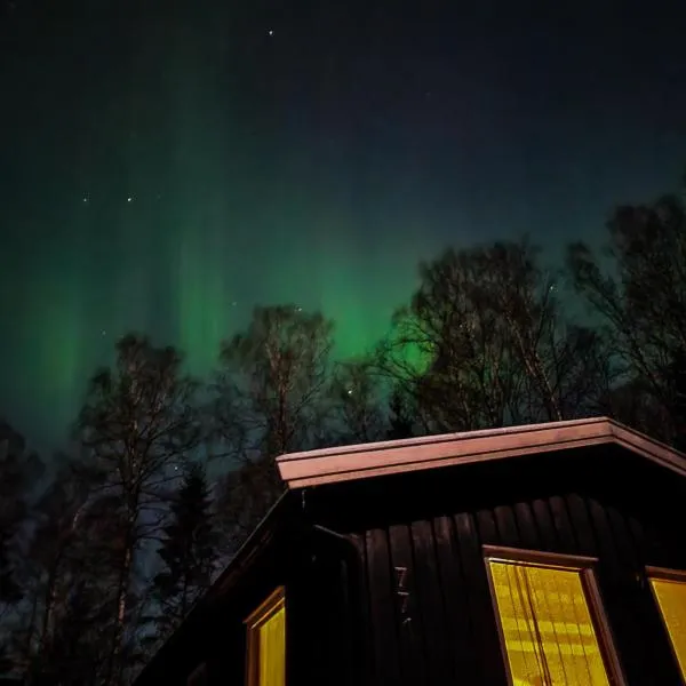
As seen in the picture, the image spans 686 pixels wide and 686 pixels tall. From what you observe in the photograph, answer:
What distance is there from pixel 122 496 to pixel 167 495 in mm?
1429

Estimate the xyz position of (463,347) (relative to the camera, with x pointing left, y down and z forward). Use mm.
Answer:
(-3638, 121, 18078)

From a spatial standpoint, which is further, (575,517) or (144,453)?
(144,453)

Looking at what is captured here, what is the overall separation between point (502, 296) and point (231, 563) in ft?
46.3

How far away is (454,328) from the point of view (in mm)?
18438

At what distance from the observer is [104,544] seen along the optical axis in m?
19.5

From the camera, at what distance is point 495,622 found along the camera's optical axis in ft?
17.4

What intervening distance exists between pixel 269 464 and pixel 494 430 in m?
14.1

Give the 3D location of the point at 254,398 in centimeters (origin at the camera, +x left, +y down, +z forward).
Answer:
(292, 183, 1978)

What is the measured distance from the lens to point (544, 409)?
1719 centimetres

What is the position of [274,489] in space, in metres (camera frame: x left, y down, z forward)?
(2.16, 4.67, 19.05)

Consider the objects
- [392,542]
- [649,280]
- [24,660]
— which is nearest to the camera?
[392,542]

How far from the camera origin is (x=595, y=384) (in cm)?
1812

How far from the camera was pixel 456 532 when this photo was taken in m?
5.70

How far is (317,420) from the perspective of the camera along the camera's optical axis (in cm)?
2014

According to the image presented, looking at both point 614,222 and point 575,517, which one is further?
point 614,222

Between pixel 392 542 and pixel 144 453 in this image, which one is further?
pixel 144 453

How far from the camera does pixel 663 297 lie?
685 inches

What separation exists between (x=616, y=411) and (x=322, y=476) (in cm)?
1597

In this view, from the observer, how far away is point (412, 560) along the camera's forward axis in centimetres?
536

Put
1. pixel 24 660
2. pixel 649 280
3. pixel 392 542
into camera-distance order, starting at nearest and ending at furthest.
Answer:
pixel 392 542, pixel 649 280, pixel 24 660

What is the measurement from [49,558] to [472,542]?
2078 centimetres

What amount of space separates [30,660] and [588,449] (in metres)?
22.2
